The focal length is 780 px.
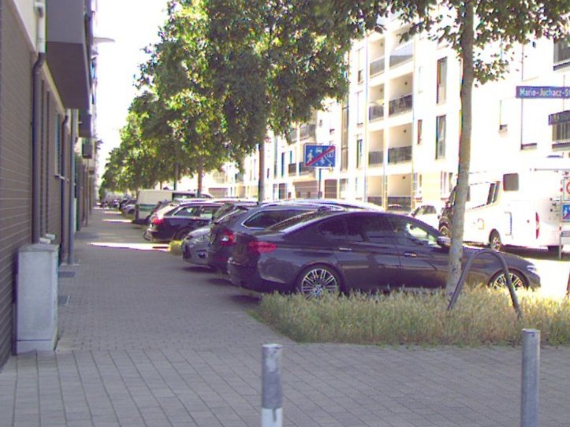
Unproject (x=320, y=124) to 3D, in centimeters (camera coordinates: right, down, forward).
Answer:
(283, -672, 6137)

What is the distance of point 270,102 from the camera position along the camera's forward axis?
79.8 feet

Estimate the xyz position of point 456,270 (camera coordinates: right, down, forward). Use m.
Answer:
(2.03, 0.65, 9.16)

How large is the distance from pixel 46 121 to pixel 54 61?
86.7 inches

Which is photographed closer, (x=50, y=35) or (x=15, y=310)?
(x=15, y=310)

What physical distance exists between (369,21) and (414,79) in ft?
115

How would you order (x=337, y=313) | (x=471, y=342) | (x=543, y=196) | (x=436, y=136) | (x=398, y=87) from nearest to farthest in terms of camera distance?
1. (x=471, y=342)
2. (x=337, y=313)
3. (x=543, y=196)
4. (x=436, y=136)
5. (x=398, y=87)

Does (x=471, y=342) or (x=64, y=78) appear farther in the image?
(x=64, y=78)

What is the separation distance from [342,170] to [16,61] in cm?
4841

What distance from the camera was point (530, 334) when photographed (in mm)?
8764

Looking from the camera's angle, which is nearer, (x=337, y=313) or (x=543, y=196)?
(x=337, y=313)

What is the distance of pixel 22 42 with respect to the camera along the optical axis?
866 cm

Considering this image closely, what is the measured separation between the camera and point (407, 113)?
44.7m

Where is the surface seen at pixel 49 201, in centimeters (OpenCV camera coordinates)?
(-431, -22, 1428)

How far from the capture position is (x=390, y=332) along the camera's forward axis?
8.44m

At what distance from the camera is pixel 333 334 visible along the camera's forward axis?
8216mm

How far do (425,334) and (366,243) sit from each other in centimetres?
297

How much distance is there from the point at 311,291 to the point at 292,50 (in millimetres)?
11522

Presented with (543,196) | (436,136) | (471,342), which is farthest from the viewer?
(436,136)

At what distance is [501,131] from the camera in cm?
3384

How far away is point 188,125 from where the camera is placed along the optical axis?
2198 centimetres

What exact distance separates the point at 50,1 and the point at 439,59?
1355 inches

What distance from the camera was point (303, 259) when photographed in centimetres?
1082
